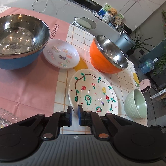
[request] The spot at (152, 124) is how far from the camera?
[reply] Roughly 124.0 cm.
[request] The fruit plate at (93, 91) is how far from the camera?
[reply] Roughly 21.8 cm.
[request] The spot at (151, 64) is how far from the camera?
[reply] Roughly 179.9 cm.
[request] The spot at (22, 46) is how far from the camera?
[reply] Roughly 13.6 cm.
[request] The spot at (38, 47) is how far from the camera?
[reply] Roughly 11.5 cm.
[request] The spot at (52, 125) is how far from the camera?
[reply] Roughly 7.1 cm.
